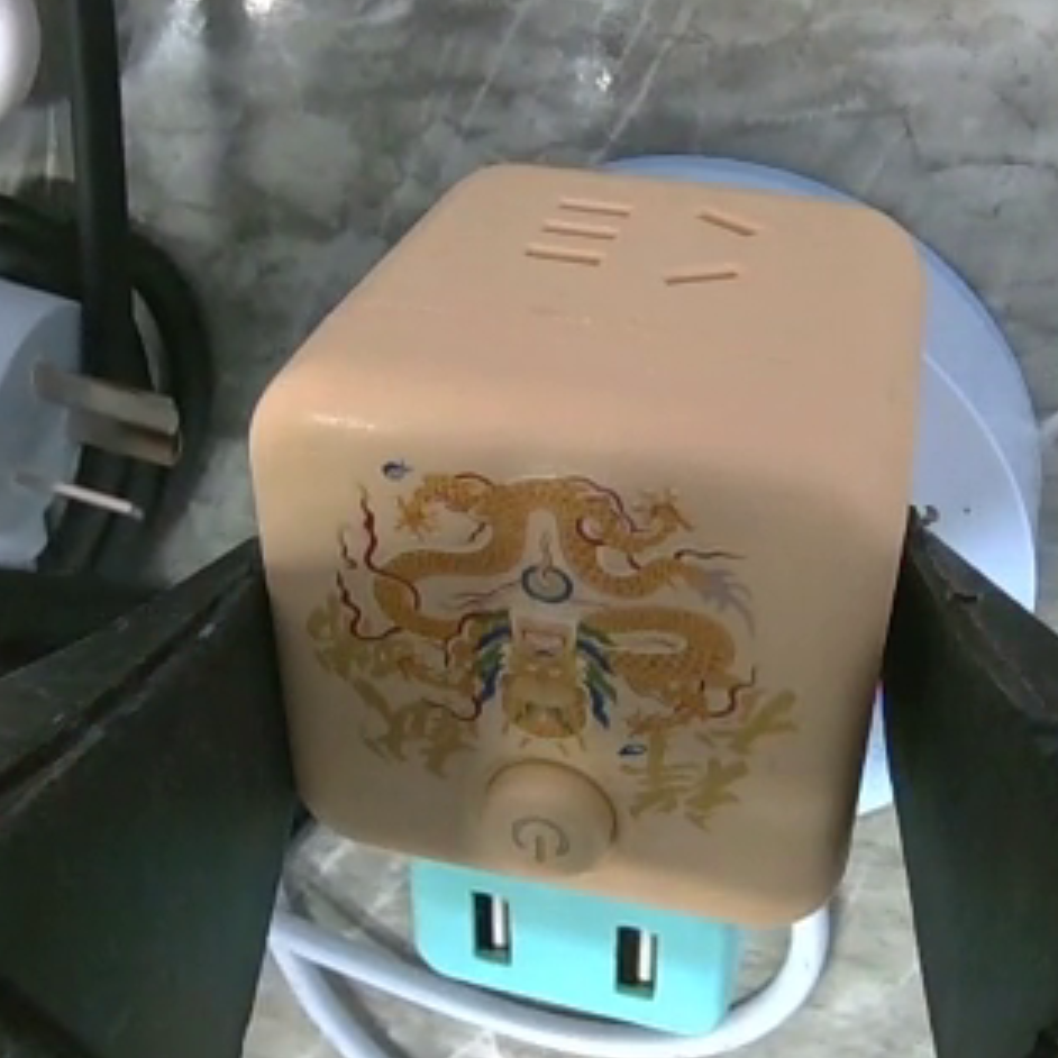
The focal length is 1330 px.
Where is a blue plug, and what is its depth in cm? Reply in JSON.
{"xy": [574, 951], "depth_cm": 14.8}
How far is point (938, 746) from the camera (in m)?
0.11
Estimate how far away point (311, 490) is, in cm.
11.3
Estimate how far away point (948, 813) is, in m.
0.11
